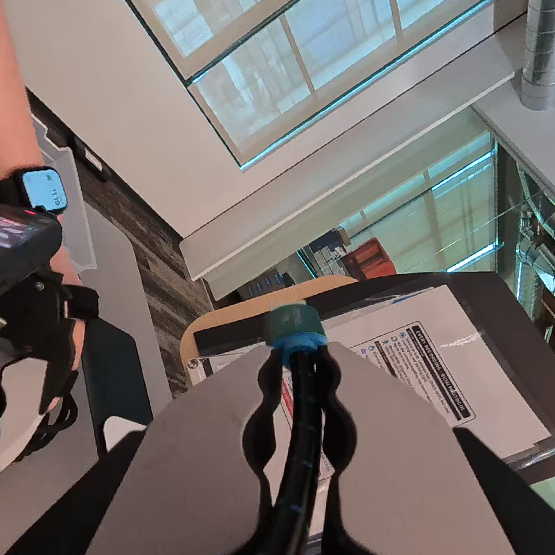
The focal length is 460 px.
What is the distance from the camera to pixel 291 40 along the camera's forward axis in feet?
10.799

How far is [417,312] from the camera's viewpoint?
520 mm

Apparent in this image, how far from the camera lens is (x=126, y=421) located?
0.565 metres

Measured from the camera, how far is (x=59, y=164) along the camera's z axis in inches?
25.24

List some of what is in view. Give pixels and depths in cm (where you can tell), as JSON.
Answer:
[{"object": "white sheet", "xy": [441, 364], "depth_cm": 47.5}, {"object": "black braided HDMI cable", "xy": [291, 472]}]

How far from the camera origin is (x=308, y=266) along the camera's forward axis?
4.184 m

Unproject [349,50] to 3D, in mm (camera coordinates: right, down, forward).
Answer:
(505, -1421, 3468)

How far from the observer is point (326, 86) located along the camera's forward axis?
3.580 meters

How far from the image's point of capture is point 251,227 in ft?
12.190

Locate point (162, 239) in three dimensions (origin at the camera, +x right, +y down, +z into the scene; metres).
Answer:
(-0.835, -0.218, 3.648)

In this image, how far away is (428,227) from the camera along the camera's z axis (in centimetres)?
507.4
